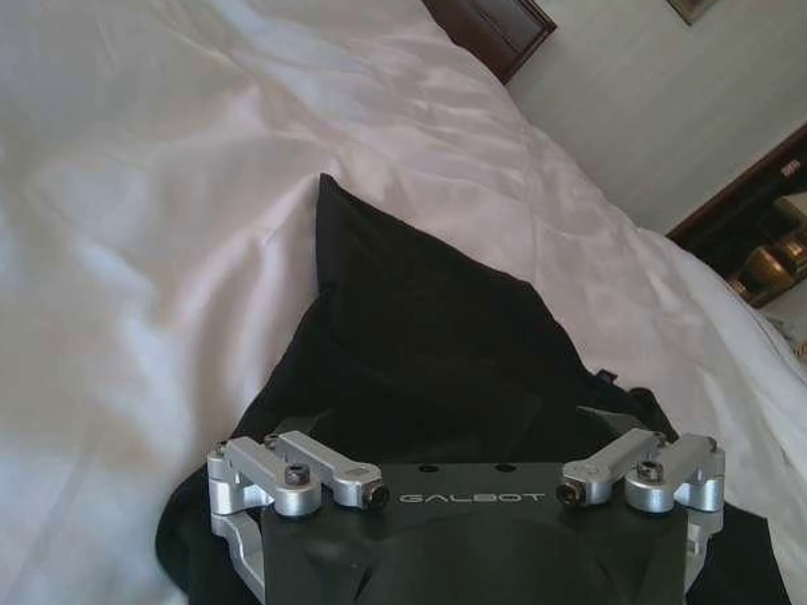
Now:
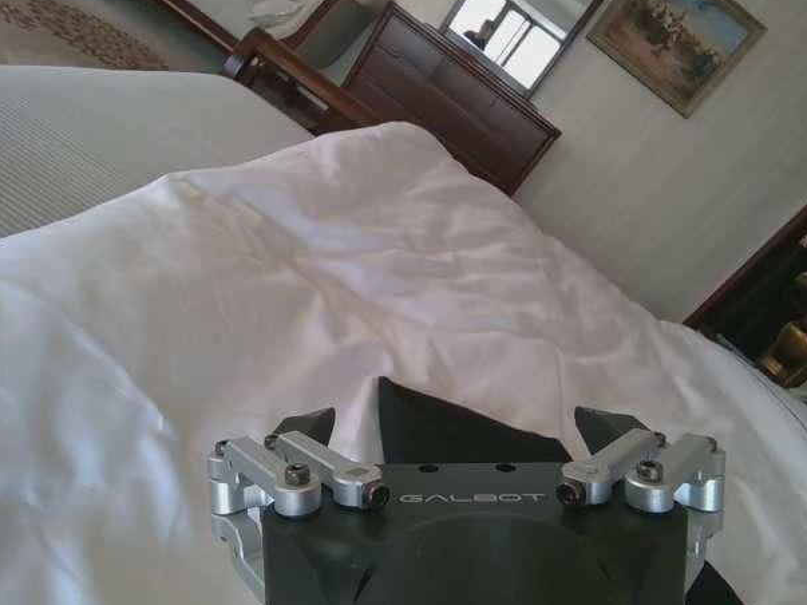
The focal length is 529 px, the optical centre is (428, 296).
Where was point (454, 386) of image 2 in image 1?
[415, 216]
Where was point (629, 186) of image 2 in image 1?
[620, 96]
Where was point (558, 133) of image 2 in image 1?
[554, 26]
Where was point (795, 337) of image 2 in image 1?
[763, 261]
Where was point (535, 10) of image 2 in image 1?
out of view
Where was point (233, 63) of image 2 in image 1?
out of view
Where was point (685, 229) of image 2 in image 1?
[671, 147]
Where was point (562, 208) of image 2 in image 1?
[549, 113]
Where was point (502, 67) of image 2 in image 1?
out of view
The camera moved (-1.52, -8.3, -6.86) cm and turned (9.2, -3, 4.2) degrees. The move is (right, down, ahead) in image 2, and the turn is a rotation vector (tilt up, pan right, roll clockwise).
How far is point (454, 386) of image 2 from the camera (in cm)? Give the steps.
In image 1: (415, 216)
Lens distortion: small
With the camera's turn undone = (415, 216) rotated by (-9.2, 3, -4.2) degrees = (440, 302)
Parallax in y = 302 - 386 = -84 px
Pixels from centre = 302 - 296 = 6 px
Depth = (focal length * move down - pixels from centre * move ahead) / parallax = (529 * (-8.3) - 6 * (-6.86)) / (-84) = (-4390.7 - (-41.16)) / (-84) = -4349.54 / (-84) = 51.8 cm
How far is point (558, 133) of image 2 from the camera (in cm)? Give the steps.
In image 1: (554, 26)
Lens distortion: small
With the camera's turn undone = (554, 26) rotated by (-9.2, 3, -4.2) degrees = (558, 114)
Parallax in y = 114 - 133 = -19 px
Pixels from centre = 114 - 296 = -182 px
Depth = (focal length * move down - pixels from centre * move ahead) / parallax = (529 * (-8.3) - (-182) * (-6.86)) / (-19) = (-4390.7 - 1248.52) / (-19) = -5639.22 / (-19) = 296.8 cm
